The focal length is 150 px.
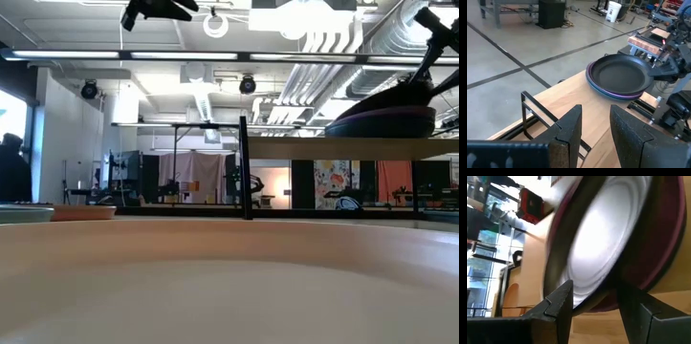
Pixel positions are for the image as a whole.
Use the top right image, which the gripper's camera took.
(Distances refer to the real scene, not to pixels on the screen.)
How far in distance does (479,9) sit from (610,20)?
12.775 ft

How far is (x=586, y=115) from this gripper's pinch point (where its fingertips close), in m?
0.281

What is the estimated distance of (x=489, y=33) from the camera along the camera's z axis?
286.0cm

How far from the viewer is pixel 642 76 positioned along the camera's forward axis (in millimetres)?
486

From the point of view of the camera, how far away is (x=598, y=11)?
5.671 meters

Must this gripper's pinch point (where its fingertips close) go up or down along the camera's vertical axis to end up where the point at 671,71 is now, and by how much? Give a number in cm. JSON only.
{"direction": "up", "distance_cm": 5.5}

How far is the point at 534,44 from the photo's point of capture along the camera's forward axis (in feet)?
9.634

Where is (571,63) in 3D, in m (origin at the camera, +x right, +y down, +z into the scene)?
(-0.130, -0.350, 2.623)

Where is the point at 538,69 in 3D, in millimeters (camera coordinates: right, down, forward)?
(-606, -212, 2277)

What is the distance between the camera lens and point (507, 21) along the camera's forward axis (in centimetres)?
352.0

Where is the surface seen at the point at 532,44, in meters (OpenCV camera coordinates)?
(-0.878, -0.748, 2.900)

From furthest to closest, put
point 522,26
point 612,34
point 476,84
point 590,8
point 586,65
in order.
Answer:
point 590,8 → point 612,34 → point 522,26 → point 586,65 → point 476,84

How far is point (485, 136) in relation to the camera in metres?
1.314

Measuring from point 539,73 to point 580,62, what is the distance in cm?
83.6

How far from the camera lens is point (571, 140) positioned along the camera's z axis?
0.063 meters

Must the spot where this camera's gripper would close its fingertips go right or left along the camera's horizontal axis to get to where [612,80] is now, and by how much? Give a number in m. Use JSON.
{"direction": "right", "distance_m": 0.097}

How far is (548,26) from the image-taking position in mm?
3698

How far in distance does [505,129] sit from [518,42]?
271.6cm

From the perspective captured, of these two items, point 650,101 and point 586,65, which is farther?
point 586,65

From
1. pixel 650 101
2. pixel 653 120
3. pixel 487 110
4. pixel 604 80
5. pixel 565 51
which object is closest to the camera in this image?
pixel 604 80

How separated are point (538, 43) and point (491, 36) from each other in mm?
822

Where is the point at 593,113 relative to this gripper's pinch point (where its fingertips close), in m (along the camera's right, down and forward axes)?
(0.023, 0.057, 0.283)

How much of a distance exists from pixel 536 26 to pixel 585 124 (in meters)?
3.764

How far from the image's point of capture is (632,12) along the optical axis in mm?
5951

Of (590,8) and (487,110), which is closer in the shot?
(487,110)

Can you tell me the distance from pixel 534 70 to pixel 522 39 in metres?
1.086

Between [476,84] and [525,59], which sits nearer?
[476,84]
